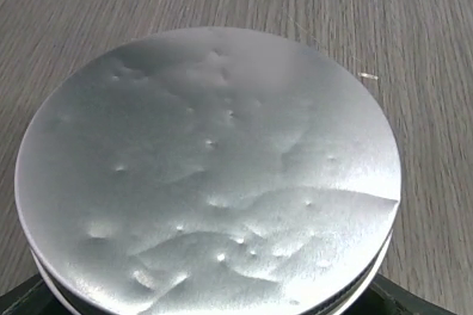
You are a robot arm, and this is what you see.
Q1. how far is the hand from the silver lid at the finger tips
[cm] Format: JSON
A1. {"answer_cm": 6.0}

